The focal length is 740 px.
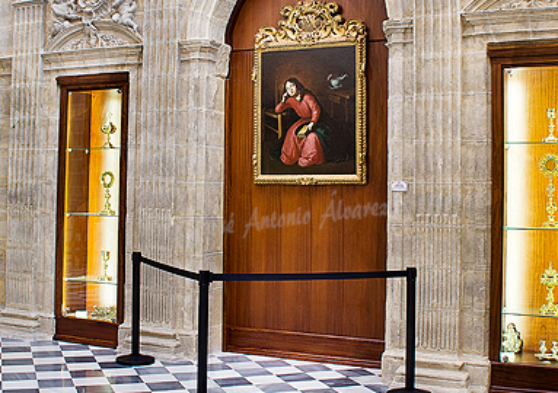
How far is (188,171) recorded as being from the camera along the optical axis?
22.5 feet

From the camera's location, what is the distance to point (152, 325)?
22.9 feet

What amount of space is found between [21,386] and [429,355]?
3133mm

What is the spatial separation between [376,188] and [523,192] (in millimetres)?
1225

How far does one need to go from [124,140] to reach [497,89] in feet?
12.0

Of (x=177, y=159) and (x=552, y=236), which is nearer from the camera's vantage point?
(x=552, y=236)

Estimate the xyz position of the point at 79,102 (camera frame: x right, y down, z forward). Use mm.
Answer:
(-2055, -970, 7622)

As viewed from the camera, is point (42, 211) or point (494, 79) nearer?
point (494, 79)

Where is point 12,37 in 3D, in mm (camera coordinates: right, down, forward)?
(-2844, -1702, 7858)

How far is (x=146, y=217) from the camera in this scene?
703cm

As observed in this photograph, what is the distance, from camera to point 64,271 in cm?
764

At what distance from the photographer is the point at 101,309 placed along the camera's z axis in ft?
24.5

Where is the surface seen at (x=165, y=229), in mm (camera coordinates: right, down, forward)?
(-1054, 301, 6929)

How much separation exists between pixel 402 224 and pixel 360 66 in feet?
4.70

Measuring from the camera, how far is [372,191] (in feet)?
21.0

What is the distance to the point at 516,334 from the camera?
579 cm

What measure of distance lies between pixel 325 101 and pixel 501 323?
7.76 ft

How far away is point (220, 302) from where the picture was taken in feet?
23.1

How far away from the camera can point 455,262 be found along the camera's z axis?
5.76 meters

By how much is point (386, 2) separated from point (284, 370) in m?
3.20
